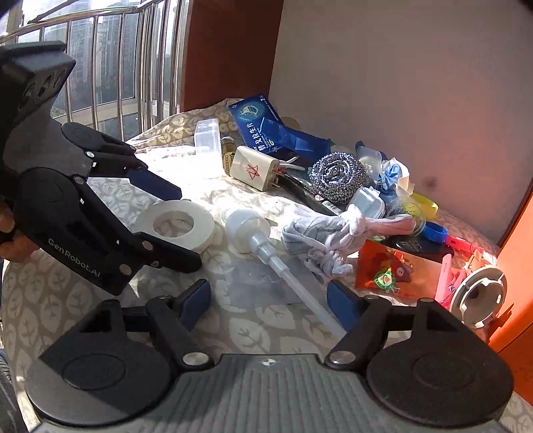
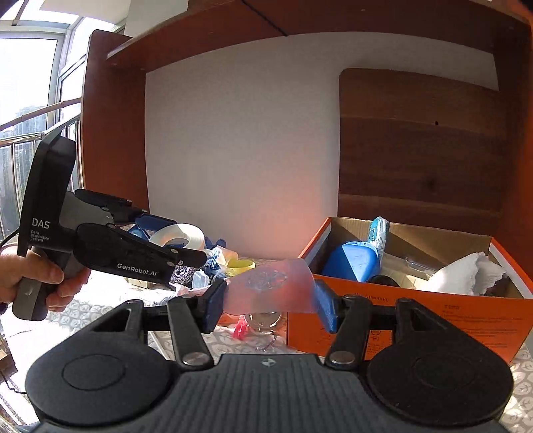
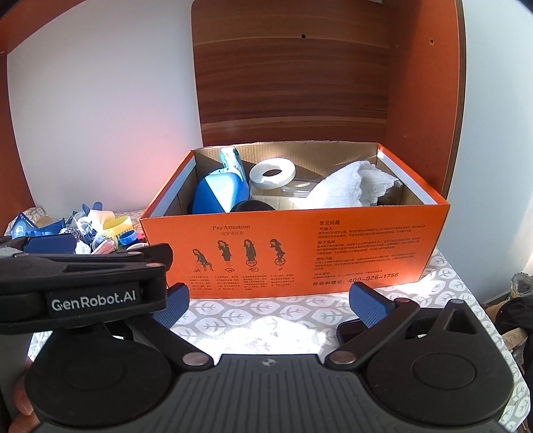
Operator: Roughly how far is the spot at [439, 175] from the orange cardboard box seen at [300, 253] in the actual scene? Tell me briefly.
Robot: Roughly 222 millimetres in a straight line.
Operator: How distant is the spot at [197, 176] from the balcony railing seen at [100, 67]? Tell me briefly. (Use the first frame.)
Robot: Approximately 1233 millimetres.
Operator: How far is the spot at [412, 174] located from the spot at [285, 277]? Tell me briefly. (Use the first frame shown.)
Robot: Looks like 291 millimetres.
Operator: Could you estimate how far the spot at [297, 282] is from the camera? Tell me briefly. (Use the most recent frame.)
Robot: Estimated at 250 millimetres.
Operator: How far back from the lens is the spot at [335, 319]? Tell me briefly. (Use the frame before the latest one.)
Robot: Roughly 91 millimetres.
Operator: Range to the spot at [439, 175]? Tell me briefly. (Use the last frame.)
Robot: That's 270 millimetres.
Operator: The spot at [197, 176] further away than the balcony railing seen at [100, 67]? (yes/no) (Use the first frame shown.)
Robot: no
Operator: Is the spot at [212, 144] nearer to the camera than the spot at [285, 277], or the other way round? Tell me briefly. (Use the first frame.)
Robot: Looks like the spot at [285, 277].
